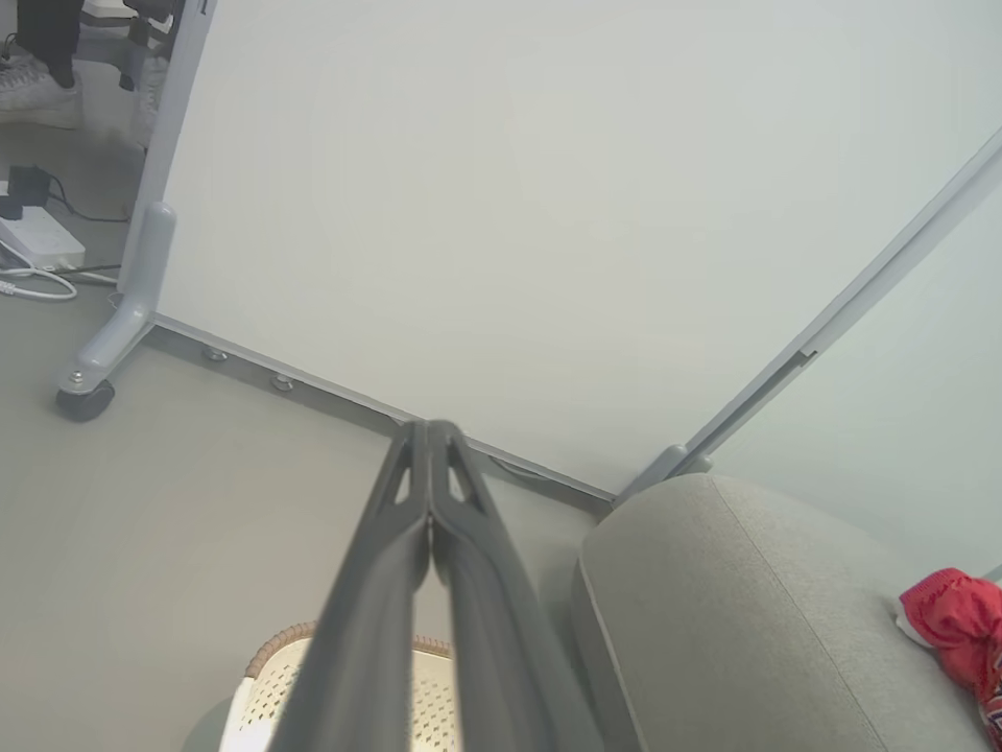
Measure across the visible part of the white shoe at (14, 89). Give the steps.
Actual span ~ 12.5 cm
Edges: (12, 122), (16, 66)
Apparent span = sqrt((16 - 12)**2 + (122 - 66)**2) = 56 px
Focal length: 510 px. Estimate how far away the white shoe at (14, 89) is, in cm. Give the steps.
Distance from the camera = focal length * actual span / apparent span = 510 * 12.5 / 56 = 113.8 cm
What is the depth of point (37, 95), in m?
1.160
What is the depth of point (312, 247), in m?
0.702
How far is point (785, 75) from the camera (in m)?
0.594
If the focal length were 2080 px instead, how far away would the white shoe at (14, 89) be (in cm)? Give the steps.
Distance from the camera = focal length * actual span / apparent span = 2080 * 12.5 / 56 = 464.3 cm
